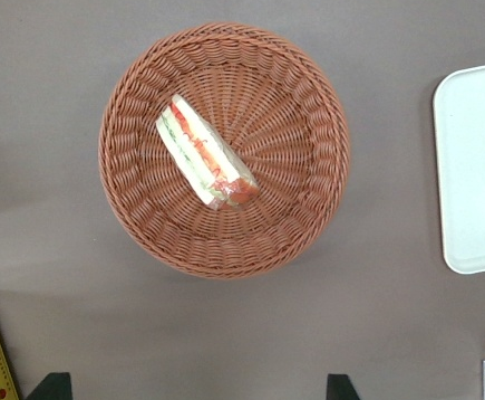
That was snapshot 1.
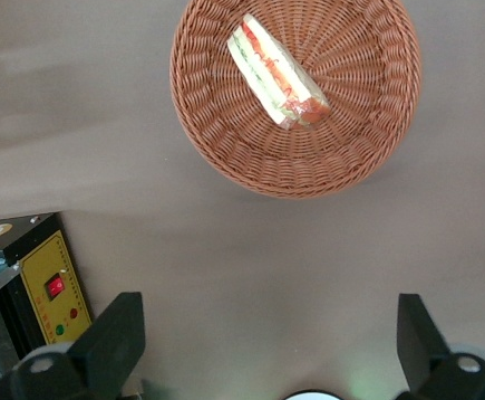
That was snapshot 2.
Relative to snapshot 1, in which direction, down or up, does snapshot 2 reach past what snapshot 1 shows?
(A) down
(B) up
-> (A)
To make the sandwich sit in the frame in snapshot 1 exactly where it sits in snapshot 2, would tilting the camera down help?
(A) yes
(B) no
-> (A)
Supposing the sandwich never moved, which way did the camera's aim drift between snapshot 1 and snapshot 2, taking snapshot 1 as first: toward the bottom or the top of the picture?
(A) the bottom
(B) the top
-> (A)
